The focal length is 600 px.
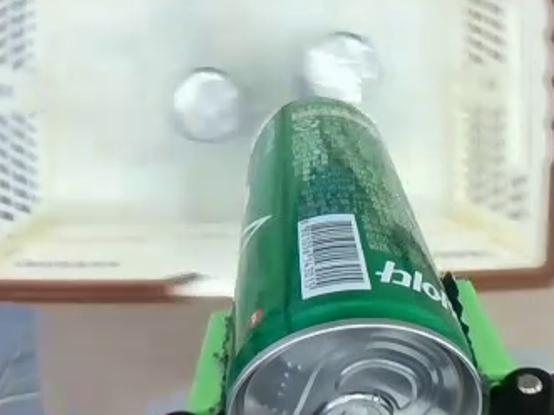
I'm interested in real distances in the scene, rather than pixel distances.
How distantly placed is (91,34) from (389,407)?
47.3cm

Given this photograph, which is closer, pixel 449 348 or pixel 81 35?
pixel 449 348

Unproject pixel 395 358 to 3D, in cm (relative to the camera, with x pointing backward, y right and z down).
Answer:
(-10.9, 2.2, 2.8)

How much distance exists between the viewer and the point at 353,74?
0.509 meters

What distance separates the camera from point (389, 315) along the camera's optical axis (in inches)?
4.19

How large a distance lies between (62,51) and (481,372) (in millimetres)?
488

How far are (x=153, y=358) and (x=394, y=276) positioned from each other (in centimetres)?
46.9

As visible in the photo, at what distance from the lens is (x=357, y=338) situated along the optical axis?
0.107 meters

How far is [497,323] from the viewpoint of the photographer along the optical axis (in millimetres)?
557

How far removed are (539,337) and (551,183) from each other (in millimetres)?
283

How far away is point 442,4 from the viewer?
511mm

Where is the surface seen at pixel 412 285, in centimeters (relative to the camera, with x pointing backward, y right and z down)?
(-11.7, 2.7, 1.5)

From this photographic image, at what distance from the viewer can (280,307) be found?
11.6cm

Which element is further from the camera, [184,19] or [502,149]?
[184,19]

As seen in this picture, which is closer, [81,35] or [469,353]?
[469,353]

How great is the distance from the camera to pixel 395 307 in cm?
10.9

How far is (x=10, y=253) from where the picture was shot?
0.414m

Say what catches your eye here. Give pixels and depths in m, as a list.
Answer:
- can [342,286]: 0.114 m
